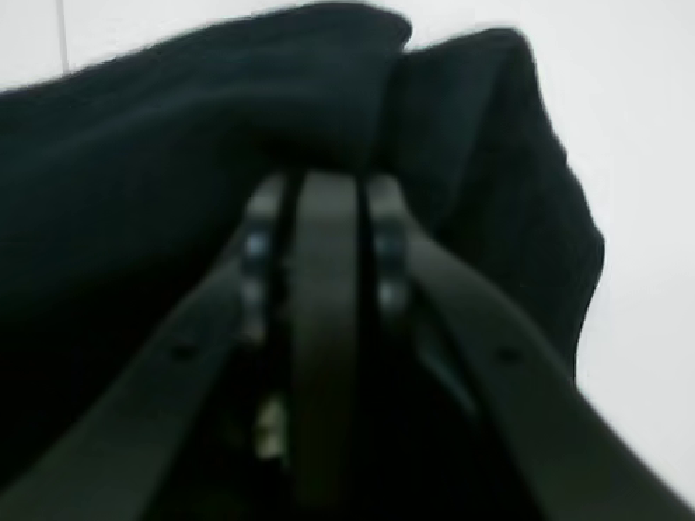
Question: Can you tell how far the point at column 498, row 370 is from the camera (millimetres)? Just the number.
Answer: 83

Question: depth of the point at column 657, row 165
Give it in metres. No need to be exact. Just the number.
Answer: 0.24

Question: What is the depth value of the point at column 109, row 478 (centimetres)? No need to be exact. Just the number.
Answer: 7

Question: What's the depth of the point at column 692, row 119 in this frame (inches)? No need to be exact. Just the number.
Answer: 10

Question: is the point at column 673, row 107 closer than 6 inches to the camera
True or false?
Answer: False

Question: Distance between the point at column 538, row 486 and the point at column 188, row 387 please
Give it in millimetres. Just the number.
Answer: 37

